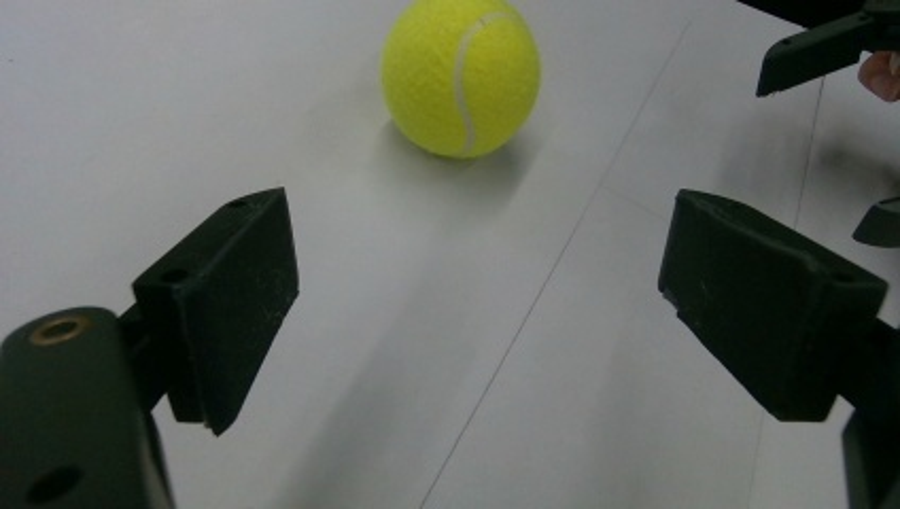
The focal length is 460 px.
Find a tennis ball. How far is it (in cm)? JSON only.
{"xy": [461, 60], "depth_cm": 16.4}
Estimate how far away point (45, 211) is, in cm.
16.7
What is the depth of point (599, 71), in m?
0.27
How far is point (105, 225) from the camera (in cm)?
16.7
